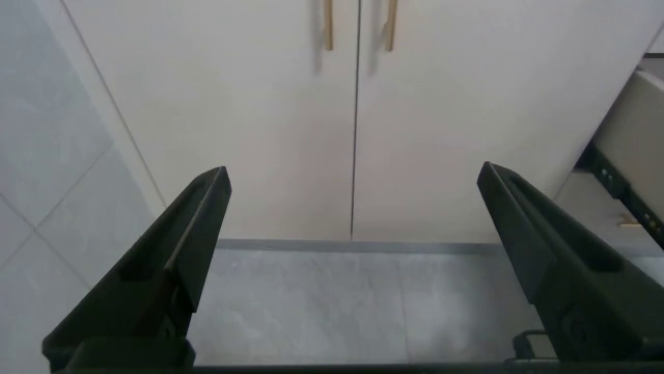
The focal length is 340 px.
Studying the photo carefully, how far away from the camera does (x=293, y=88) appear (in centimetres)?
50.5

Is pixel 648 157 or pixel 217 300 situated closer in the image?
pixel 648 157

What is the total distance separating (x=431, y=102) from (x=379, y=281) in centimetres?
46.5

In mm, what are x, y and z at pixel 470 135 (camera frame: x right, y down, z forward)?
(232, -92, 556)

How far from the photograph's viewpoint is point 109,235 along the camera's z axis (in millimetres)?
612

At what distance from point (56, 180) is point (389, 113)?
517mm

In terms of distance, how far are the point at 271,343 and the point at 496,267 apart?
56.9cm

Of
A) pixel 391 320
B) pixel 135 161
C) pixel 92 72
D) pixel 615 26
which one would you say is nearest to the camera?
pixel 615 26

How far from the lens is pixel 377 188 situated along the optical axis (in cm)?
64.5

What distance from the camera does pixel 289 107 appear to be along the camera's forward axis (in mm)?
527

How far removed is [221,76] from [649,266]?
1069mm

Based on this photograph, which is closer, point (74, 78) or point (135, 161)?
point (74, 78)

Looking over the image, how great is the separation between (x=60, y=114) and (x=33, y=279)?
24.1cm

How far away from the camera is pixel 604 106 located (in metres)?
0.514

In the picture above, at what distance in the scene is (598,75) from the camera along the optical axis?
18.84 inches

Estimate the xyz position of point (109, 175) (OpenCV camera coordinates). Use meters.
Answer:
(-0.397, -0.029, 0.604)

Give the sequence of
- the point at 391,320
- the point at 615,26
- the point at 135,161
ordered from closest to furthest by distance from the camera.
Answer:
the point at 615,26
the point at 135,161
the point at 391,320

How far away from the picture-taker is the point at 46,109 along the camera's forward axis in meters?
0.481

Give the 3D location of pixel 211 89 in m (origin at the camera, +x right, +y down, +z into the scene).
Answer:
(-0.180, -0.153, 0.511)

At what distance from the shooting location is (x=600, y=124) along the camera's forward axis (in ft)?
1.841

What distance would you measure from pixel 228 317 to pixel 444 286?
50.5 centimetres

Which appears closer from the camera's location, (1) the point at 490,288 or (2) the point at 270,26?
(2) the point at 270,26

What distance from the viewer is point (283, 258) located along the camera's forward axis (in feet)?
2.831
